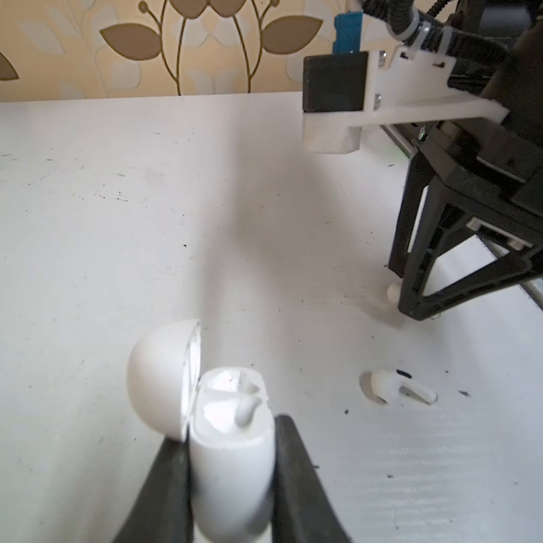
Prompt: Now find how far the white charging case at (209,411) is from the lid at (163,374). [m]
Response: My estimate is 0.014 m.

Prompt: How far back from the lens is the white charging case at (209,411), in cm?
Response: Roughly 7.7 cm from the viewpoint.

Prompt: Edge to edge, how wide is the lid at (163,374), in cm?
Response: I'd say 1.8 cm.

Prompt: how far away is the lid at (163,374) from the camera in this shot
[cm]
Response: Somewhere near 8.1 cm.

